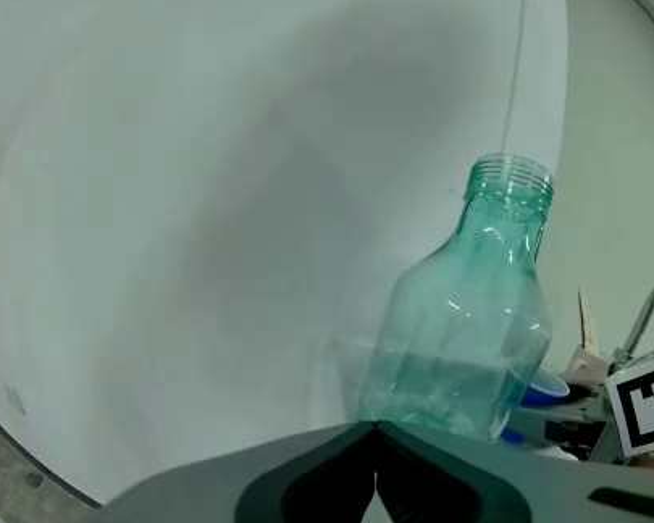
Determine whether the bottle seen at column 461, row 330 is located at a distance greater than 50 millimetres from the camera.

Yes.

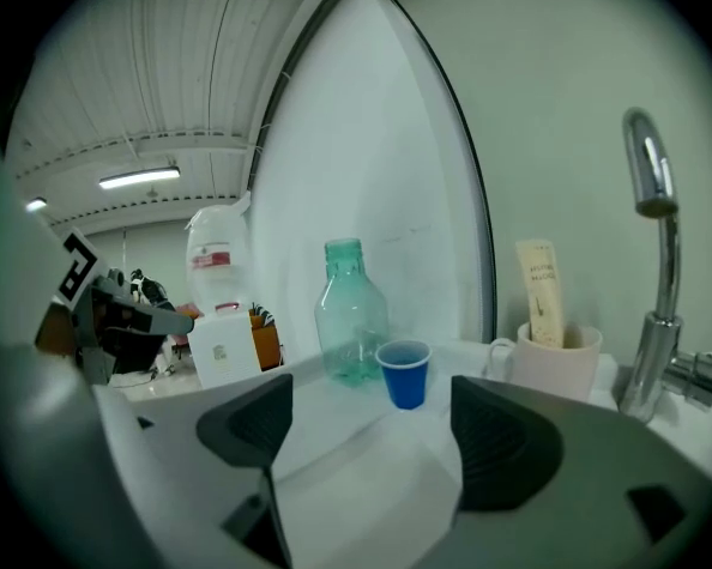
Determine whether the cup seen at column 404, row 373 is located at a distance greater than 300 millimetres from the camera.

No.

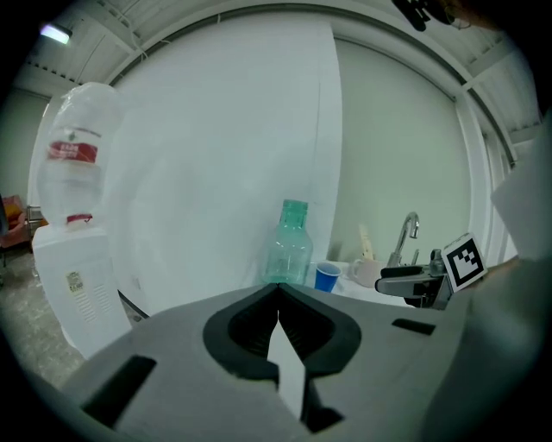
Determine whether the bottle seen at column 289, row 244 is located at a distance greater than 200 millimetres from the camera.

Yes.

